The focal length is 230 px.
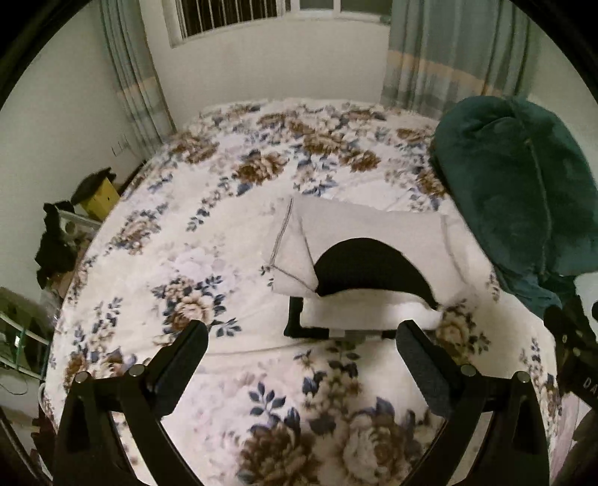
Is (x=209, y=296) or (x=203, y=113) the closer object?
(x=209, y=296)

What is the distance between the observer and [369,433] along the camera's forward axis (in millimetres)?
269

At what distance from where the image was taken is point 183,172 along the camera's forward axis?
25.08 inches

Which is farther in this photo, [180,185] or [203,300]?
[180,185]

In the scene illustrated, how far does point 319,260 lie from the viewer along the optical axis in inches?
10.66

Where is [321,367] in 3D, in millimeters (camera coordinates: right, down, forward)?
(39, 185, 337)

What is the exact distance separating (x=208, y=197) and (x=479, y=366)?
2.438 ft

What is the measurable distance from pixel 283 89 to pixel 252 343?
1225 mm

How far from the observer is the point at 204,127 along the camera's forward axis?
32.23 inches

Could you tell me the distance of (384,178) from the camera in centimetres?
56.3

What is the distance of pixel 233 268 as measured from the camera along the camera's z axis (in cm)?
43.9

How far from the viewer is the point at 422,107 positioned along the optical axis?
89.3 cm

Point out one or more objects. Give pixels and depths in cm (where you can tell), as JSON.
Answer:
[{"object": "floral bedspread", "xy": [209, 239], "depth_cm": 48.1}, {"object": "black curved panel", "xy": [370, 269], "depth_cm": 27.4}, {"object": "yellow box", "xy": [99, 194]}, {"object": "small white garment", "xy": [374, 228], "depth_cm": 30.0}]

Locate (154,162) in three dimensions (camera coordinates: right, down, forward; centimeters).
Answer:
(-58.4, -36.9, 75.0)

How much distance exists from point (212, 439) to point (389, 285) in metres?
0.367

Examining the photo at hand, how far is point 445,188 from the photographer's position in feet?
1.775

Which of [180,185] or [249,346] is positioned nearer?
[249,346]

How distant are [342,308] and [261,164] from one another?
1.617ft
